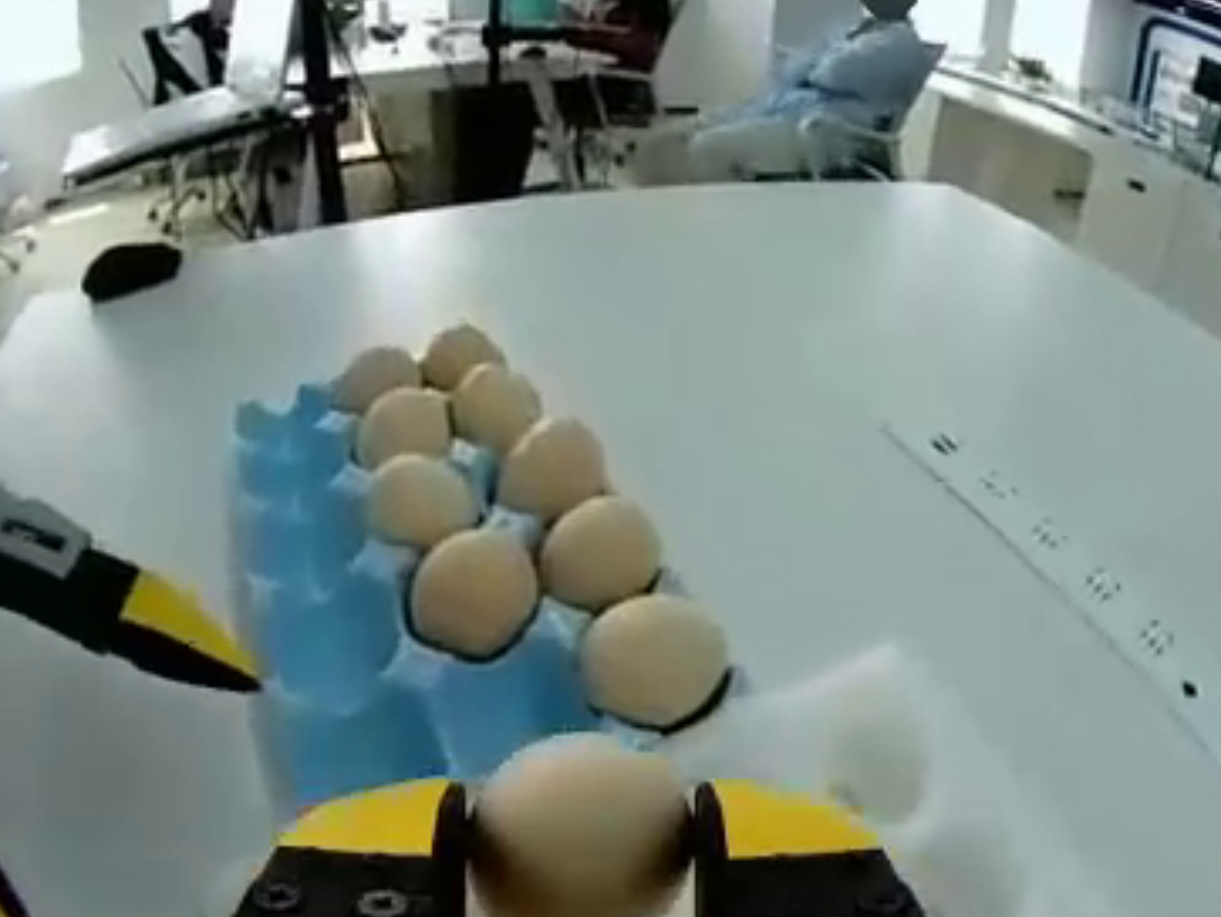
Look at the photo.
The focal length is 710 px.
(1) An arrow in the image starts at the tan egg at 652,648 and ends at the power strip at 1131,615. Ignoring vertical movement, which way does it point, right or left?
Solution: right
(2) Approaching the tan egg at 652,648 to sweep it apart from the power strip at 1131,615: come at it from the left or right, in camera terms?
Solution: right
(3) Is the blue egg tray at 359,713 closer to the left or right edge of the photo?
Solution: left
